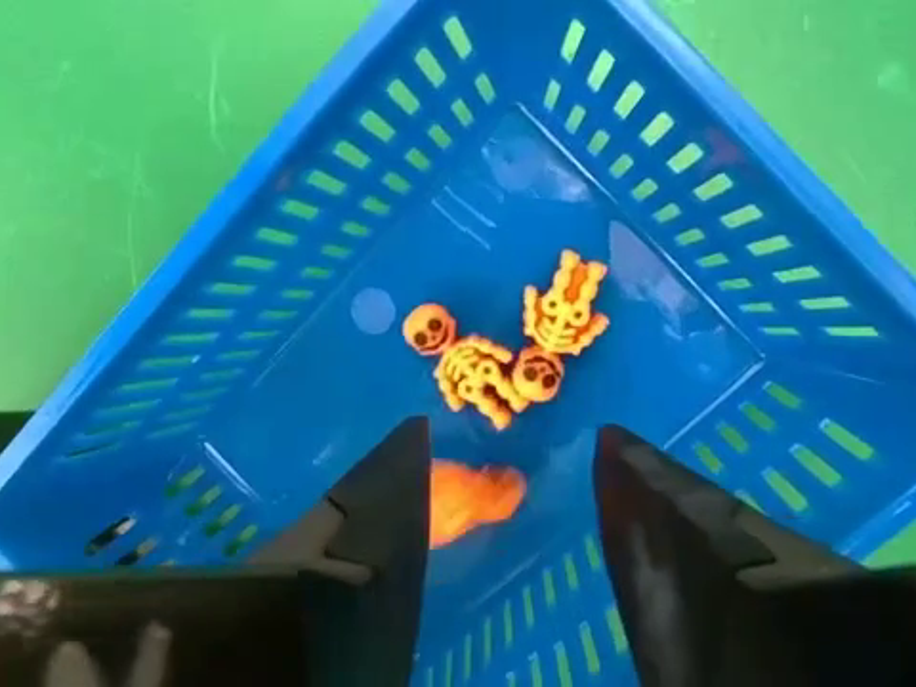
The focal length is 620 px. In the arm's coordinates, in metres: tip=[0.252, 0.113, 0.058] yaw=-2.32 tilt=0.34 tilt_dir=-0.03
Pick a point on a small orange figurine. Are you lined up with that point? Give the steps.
Small orange figurine: pixel (562, 325)
Spot straight below the gripper: (532, 412)
Gap right in the picture ≈ 0.007 m
Gap up in the picture ≈ 0.020 m
Picture right, in the arm's axes = (cos(yaw), sin(yaw)) = (cos(-2.32), sin(-2.32)) = (-0.681, -0.732)
Picture up, in the arm's axes = (-sin(yaw), cos(yaw)) = (0.732, -0.681)
Move = gap right × picture right + gap up × picture up = 0.007 × (-0.681, -0.732) + 0.020 × (0.732, -0.681) = (0.010, -0.019) m
Target = tip + move = (0.252, 0.113) + (0.010, -0.019) = (0.262, 0.094) m
Distance to move = √(0.010² + (-0.019)²) = 0.021 m
Lined up (within 0.02 m)? 0.021 ≥ 0.02, so no
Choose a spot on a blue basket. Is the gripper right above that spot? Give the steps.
Blue basket: pixel (512, 132)
Spot straight below the gripper: (532, 412)
Gap right in the picture ≈ -0.005 m
Gap up in the picture ≈ 0.062 m
Picture right, in the arm's axes = (cos(yaw), sin(yaw)) = (cos(-2.32), sin(-2.32)) = (-0.681, -0.732)
Picture up, in the arm's axes = (-sin(yaw), cos(yaw)) = (0.732, -0.681)
Move = gap right × picture right + gap up × picture up = -0.005 × (-0.681, -0.732) + 0.062 × (0.732, -0.681) = (0.049, -0.039) m
Target = tip + move = (0.252, 0.113) + (0.049, -0.039) = (0.301, 0.074) m
Distance to move = √(0.049² + (-0.039)²) = 0.063 m
Lined up (within 0.02 m)? 0.063 ≥ 0.02, so no
